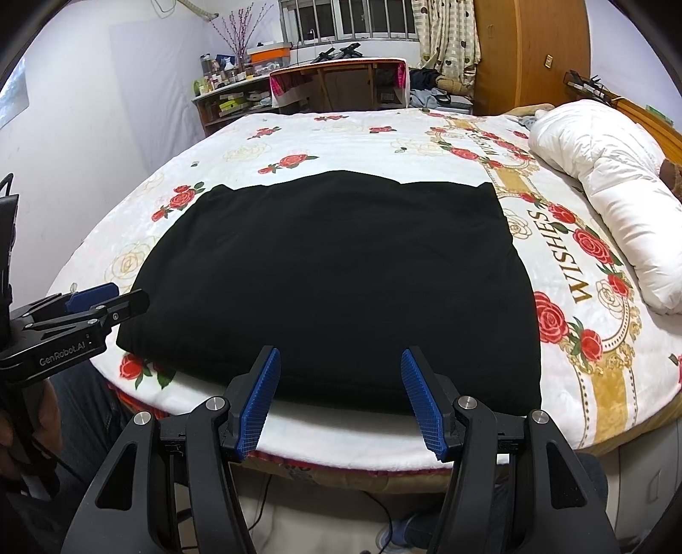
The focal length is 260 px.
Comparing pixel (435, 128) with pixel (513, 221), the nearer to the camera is pixel (513, 221).
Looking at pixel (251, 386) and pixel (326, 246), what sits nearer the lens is pixel (251, 386).
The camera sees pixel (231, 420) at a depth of 67 millimetres.
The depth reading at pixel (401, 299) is 224 millimetres.
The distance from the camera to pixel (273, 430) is 233 millimetres.
